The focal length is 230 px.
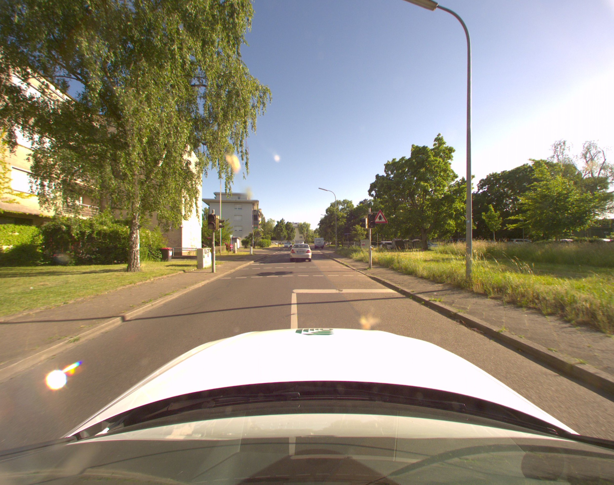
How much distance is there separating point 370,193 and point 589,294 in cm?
2571

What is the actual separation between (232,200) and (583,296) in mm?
59795

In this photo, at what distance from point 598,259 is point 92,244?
26577 mm

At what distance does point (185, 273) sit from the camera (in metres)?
11.3

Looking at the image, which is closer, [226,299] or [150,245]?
[226,299]

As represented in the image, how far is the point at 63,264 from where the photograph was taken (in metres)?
13.9

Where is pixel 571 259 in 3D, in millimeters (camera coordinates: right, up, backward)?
(12678, -872, -11177)

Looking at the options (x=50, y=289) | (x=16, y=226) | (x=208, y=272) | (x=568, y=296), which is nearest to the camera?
(x=568, y=296)

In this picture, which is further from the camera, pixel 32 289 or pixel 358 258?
pixel 358 258

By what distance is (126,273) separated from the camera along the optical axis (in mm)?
9977

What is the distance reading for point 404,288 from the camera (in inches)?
288

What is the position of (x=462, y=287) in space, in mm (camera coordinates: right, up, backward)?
(4534, -1378, -6885)

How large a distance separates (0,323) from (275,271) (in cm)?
869

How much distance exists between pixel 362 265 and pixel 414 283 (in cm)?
667

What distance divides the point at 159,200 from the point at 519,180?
58228 mm

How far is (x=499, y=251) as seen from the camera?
15.0 meters

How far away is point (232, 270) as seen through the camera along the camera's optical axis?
13332mm

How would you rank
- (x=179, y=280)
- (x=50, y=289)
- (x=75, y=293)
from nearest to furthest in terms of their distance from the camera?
1. (x=75, y=293)
2. (x=50, y=289)
3. (x=179, y=280)

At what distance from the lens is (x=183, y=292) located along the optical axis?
736cm

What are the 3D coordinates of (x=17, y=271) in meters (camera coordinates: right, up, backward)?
(-14.60, -1.51, -11.41)

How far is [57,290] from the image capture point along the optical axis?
6.67 metres

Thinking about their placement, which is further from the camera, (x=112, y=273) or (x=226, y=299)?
(x=112, y=273)

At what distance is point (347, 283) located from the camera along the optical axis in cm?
865
